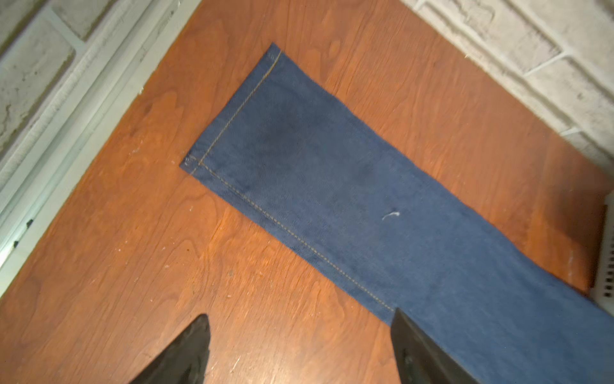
(1) Depth check: is point x=177, y=222 in front of point x=441, y=131 from the camera's point of view?
Solution: Yes.
(2) Depth check: is point x=161, y=251 in front of point x=489, y=161 from the camera's point of view?
Solution: Yes.
(3) Depth check: is point x=180, y=340 in front of point x=84, y=269 from the camera's point of view?
Solution: Yes.
(4) How far away from the viewer does point x=238, y=358 sit?
Solution: 21.3 centimetres.
(5) Please estimate how far point x=238, y=358 lies from point x=489, y=161.
Solution: 40.0 centimetres.
